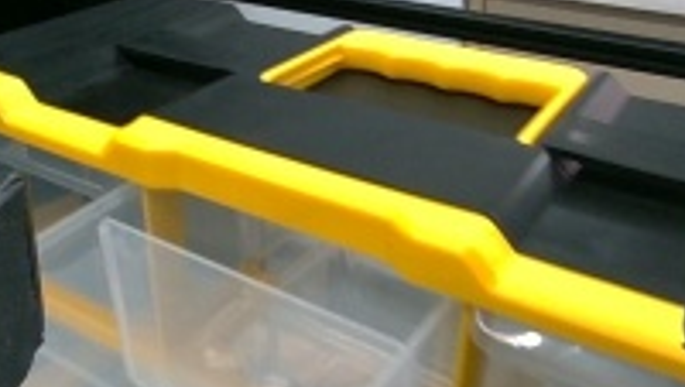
Q1. What's the camera depth reading for the open drawer at (258, 378)?
A1. I'd say 234 millimeters.

Q2. how far away is the spot at pixel (114, 313) from the camera in this shot
A2. It's 259 millimeters away.

Q3. which one closer to camera, the spot at pixel (611, 224) or the spot at pixel (101, 176)?
A3. Pretty sure it's the spot at pixel (611, 224).

Q4. Does the spot at pixel (289, 162) fall at a range of less than 520 millimeters from the camera? (Y/N)
A4. Y.

